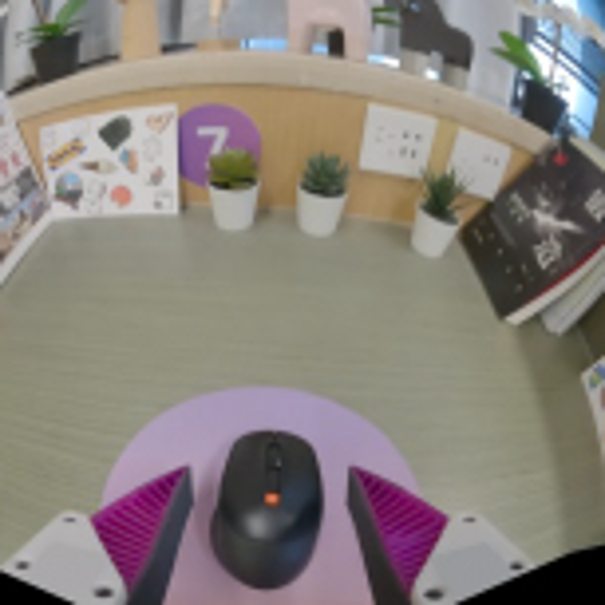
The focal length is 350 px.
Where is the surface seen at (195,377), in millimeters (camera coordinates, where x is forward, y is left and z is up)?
(271, 87, -61)

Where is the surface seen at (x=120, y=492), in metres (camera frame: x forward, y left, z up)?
(0.189, 0.125, -0.130)

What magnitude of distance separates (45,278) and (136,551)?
0.377m

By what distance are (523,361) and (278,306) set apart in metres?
0.282

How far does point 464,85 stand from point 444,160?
16.4 centimetres

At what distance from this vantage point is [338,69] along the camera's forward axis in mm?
324

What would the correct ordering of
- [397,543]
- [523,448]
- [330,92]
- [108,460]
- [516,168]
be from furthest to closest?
[516,168], [330,92], [523,448], [108,460], [397,543]

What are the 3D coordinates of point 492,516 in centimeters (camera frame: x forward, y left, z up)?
(20.9, -16.3, -16.6)

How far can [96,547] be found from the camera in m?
0.067

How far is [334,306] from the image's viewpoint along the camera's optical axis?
0.347 meters

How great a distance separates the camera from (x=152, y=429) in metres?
0.230

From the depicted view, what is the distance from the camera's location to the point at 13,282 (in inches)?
12.65

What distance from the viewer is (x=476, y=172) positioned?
404mm

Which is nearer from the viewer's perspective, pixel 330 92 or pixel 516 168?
pixel 330 92

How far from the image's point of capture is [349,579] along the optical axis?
0.557 feet

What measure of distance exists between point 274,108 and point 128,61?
21.8cm

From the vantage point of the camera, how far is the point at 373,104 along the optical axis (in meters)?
0.353

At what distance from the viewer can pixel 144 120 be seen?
35.1 cm

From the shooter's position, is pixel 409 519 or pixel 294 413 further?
pixel 294 413

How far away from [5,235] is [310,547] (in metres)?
0.480

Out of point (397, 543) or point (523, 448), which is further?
point (523, 448)

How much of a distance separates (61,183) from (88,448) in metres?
0.380

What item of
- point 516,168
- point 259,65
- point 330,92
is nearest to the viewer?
point 259,65
